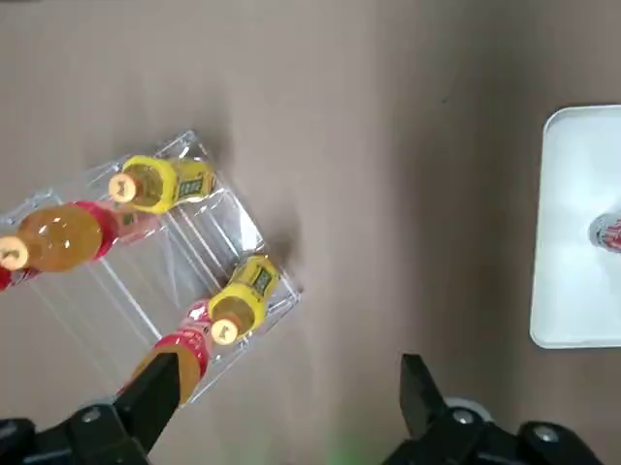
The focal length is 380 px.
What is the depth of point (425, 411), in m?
0.106
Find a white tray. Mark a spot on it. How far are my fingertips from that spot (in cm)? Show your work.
Where the fingertips would meet: pixel (292, 359), depth ≈ 15.6 cm
White tray: pixel (576, 281), depth ≈ 59.2 cm
Forward = object depth - fingertip depth = 59.2 - 15.6 = 43.6 cm
Right of the fingertips ≈ 42.8 cm
Down from the fingertips ≈ 1.9 cm
Distance = √(forward² + right² + down²) = √(43.6² + 42.8² + 1.9²) = 61.1 cm
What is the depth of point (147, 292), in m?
0.626
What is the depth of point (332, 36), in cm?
53.5
